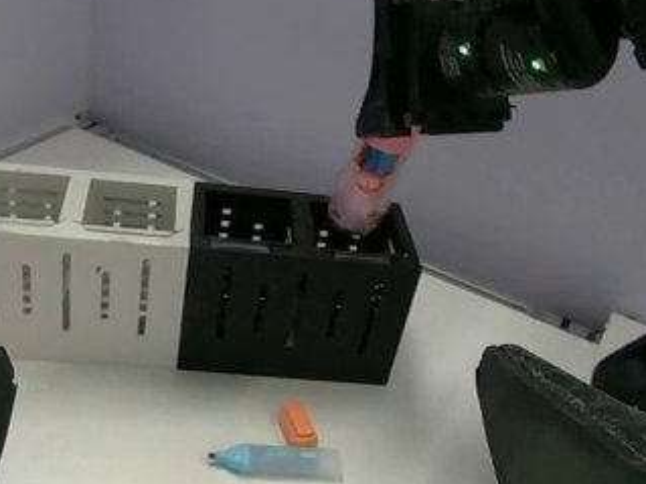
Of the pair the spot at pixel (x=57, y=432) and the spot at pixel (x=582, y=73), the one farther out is the spot at pixel (x=57, y=432).
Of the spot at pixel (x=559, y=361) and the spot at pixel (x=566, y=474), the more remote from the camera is the spot at pixel (x=559, y=361).
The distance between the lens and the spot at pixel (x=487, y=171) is 34.3 inches.
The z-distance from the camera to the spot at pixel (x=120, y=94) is 41.8 inches.
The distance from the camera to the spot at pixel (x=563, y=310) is 35.3 inches.
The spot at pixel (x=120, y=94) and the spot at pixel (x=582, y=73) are 29.9 inches apart.
